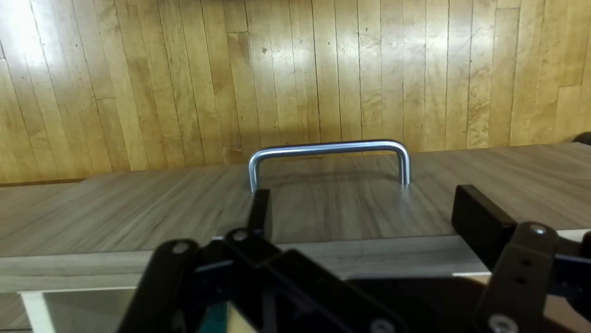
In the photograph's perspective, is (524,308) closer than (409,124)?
Yes

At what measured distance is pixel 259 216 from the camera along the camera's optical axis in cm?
13.2

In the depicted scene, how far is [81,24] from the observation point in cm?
87.1

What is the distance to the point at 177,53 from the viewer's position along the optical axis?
0.88 meters

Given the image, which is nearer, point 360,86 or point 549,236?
point 549,236

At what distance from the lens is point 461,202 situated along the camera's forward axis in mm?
154

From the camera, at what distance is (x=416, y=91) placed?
34.76 inches

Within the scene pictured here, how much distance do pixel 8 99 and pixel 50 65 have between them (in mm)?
163

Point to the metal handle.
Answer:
(330, 149)

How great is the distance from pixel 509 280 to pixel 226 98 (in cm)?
87.6

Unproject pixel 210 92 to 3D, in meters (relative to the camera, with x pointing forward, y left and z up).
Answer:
(0.900, 0.231, 0.196)

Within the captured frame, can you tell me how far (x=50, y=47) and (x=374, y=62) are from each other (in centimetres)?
84.6

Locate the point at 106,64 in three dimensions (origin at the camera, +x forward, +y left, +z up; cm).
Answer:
(89.3, 50.4, 26.8)

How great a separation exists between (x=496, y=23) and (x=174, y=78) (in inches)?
32.46

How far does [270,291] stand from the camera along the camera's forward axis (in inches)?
3.73

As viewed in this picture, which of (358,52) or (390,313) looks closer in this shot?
(390,313)

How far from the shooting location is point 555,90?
0.87 metres

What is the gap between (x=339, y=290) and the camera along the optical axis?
0.08 m
